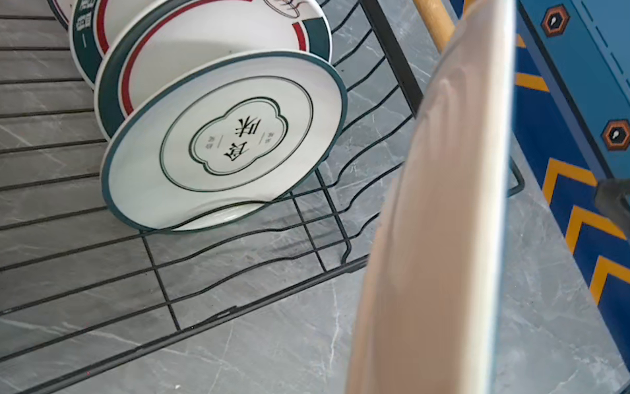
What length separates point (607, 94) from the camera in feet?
2.046

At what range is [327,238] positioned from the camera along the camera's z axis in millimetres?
445

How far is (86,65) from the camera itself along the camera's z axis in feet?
1.123

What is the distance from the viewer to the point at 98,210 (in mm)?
359

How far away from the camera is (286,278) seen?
1.337 feet

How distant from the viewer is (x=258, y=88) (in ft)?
0.999

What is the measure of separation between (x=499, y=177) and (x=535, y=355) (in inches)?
21.13

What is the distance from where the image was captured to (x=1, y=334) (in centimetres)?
30.4

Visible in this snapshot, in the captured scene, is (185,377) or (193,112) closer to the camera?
(193,112)

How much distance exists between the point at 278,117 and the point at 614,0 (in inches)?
22.37

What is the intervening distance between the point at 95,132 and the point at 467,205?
38.7cm

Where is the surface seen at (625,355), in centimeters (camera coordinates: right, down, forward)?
(48.3, 23.0, 63.3)

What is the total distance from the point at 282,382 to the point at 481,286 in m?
0.341

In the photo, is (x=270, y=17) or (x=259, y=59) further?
(x=270, y=17)

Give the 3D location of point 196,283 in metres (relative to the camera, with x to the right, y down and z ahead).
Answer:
(-0.095, 0.067, 0.371)

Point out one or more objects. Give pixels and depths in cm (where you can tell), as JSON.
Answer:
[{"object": "white plate", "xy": [428, 276]}, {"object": "dish rack", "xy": [153, 276], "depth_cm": 35.9}]

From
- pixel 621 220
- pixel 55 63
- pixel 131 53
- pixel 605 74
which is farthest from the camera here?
pixel 605 74

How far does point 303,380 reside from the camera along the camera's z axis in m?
0.374
